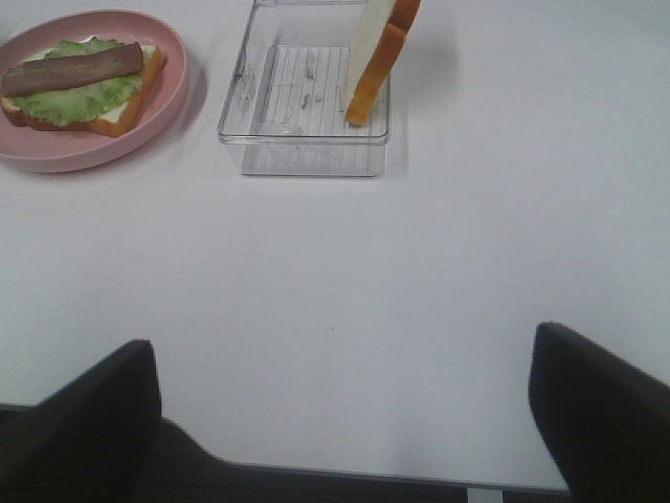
what depth is point (185, 299) at
In cm, please. Roughly 36.7 cm.
what depth is point (621, 434) at
In cm, please. Roughly 8.7 cm.
what depth is point (669, 262) at
In cm, please. Roughly 36.1 cm.
what depth is point (277, 343) at
In cm, please. Roughly 34.4 cm.
what depth is point (2, 261) at
In cm, please. Roughly 39.6 cm.
what depth is point (411, 323) at
In cm, please. Roughly 34.6 cm.
Depth of point (85, 186) from the viewer? In cm, please. Roughly 43.4 cm.
Any idea how far point (85, 186) is from point (621, 434)? In cm, please. Roughly 43.5 cm.
